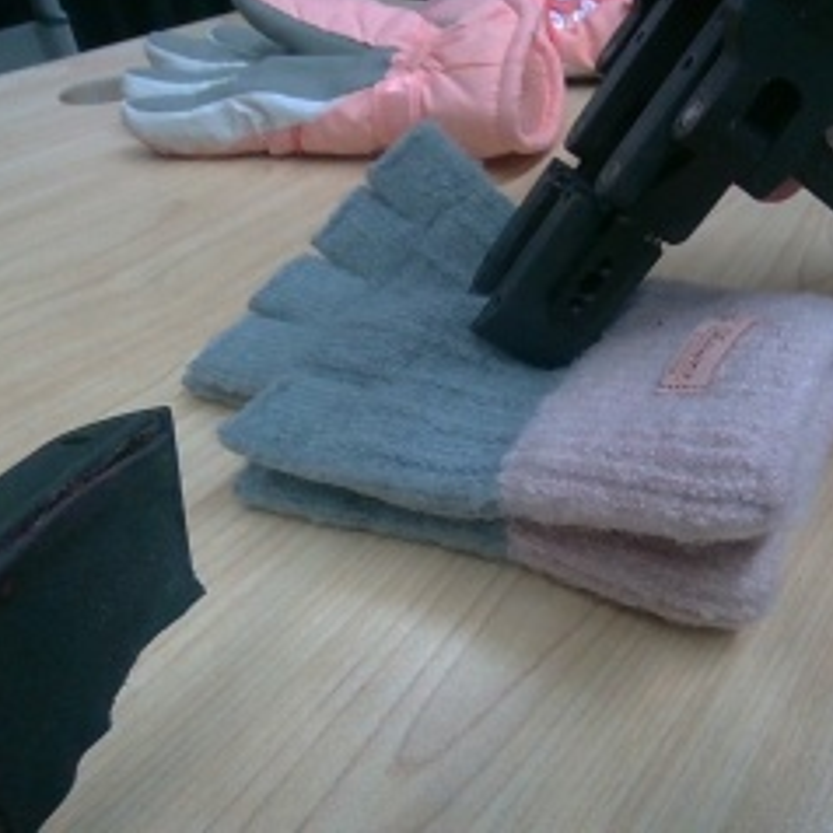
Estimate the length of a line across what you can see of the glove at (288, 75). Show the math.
Actual span ~ 20.3 cm
Endpoints: (127, 75), (561, 75)
Apparent span = 561 - 127 = 434 px
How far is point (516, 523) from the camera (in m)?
0.153
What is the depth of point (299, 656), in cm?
14.4
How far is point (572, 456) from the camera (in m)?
0.141
